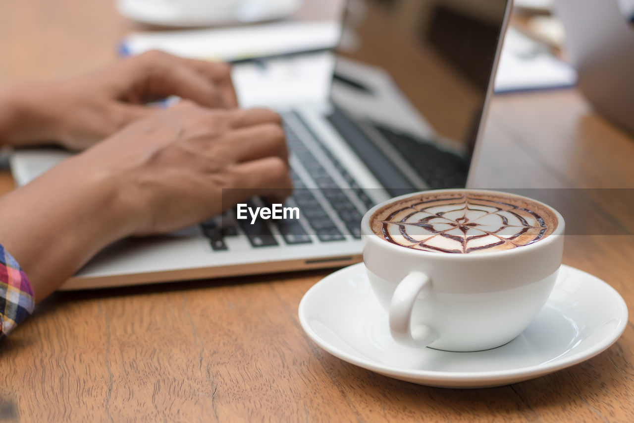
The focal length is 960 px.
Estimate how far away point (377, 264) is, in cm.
46.0
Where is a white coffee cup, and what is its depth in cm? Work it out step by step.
Location: (460, 288)
Edge pixels: (373, 288), (554, 284)
Span in pixels = √((554 - 373)² + (288 - 284)²) = 181 px
True span ≈ 8.4 cm
Distance = focal length · true span / span in pixels = 960 · 8.4 / 181 = 44.6 cm
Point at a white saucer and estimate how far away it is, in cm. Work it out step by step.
Location: (512, 362)
Edge pixels: (301, 326), (621, 332)
Span in pixels = √((621 - 301)² + (332 - 326)²) = 320 px
True span ≈ 15.7 cm
Distance = focal length · true span / span in pixels = 960 · 15.7 / 320 = 47.1 cm
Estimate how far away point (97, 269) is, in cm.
55.1
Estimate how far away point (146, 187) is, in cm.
57.1
